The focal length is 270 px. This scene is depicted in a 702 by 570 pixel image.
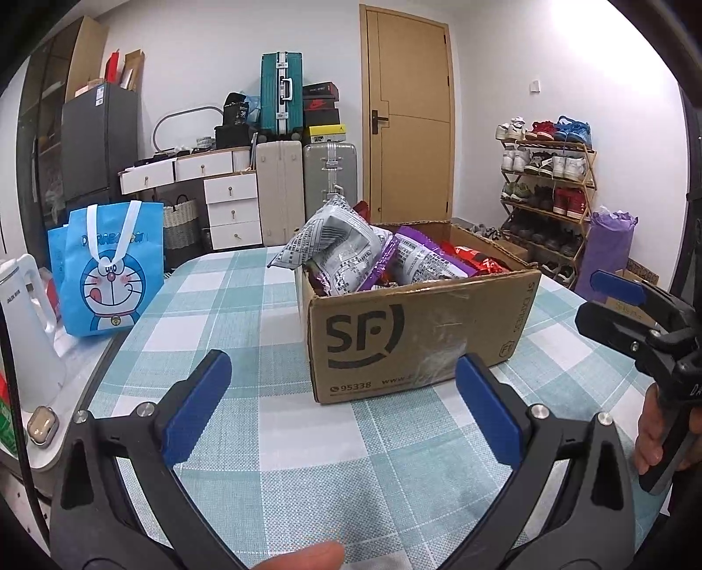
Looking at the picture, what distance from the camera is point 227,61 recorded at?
70.72 inches

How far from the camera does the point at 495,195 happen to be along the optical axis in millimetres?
2288

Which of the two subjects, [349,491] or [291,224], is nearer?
[349,491]

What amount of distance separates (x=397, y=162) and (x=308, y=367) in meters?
2.655

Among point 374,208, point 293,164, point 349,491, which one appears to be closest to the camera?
point 349,491

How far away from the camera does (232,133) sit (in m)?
1.821

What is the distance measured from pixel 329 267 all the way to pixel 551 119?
2480mm

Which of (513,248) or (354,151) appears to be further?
(354,151)

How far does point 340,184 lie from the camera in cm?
230.1

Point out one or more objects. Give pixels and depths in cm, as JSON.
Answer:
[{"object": "box", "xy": [417, 333], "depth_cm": 22.3}]

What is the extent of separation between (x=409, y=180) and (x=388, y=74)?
3.965ft

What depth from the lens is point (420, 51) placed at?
2162 millimetres

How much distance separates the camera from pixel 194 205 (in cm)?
198.3

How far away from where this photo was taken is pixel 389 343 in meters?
0.225

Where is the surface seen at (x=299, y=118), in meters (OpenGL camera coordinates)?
(-0.379, 1.358, -2.046)

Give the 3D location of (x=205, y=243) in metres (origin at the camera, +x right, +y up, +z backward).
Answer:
(-1.226, 0.281, -2.188)

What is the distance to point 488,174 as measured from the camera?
7.608ft

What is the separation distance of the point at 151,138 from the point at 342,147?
187.3 centimetres
